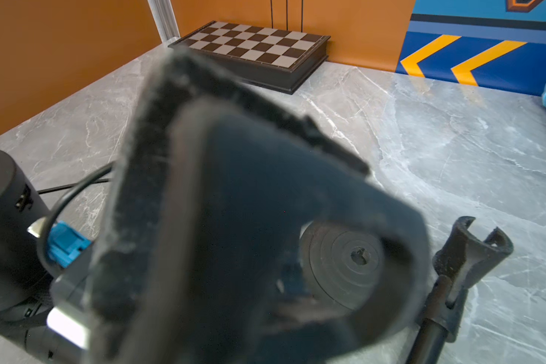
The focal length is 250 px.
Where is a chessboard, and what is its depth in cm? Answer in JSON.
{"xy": [274, 58], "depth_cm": 45.9}
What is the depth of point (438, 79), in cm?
46.1
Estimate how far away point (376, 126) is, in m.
0.369
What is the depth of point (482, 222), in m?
0.256
